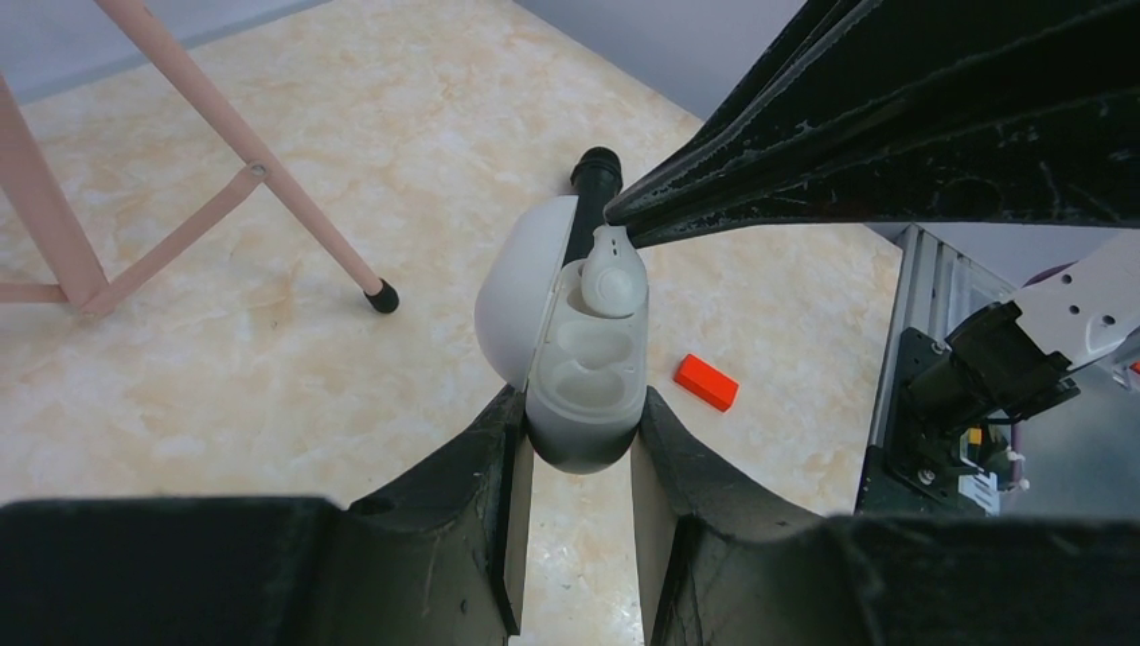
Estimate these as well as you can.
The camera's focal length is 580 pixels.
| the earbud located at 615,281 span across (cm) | 1.5 |
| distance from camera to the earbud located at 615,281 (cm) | 13.3 |
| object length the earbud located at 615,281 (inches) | 0.9 |
